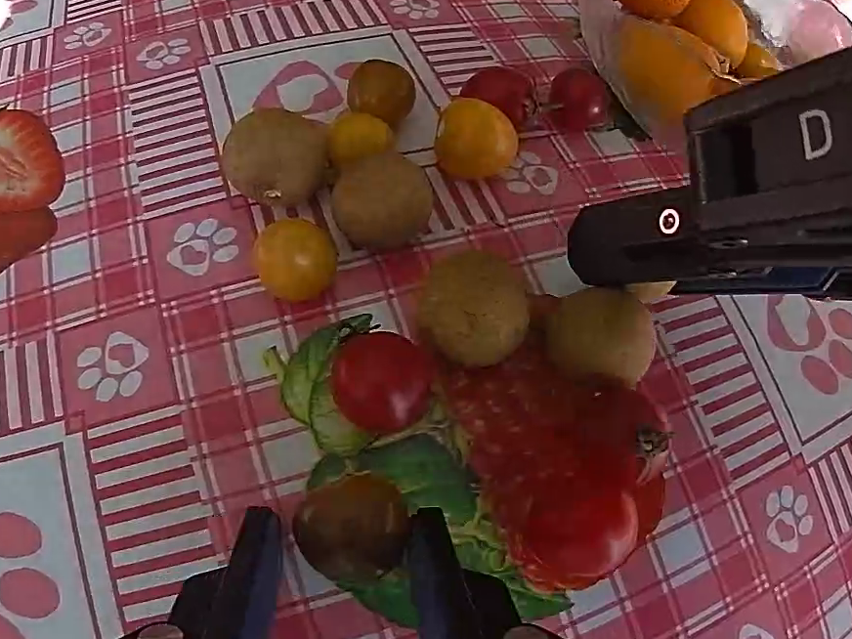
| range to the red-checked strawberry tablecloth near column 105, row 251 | 155 millimeters. |
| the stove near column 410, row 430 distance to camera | Not found. |
